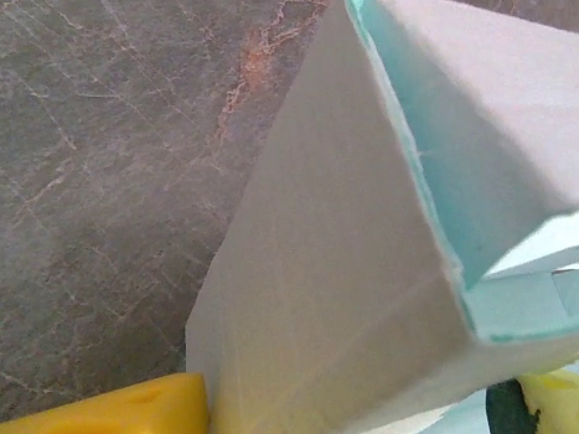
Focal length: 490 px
wrist-cam end effector alignment to the paper box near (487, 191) (m): right: 0.013; up: 0.054
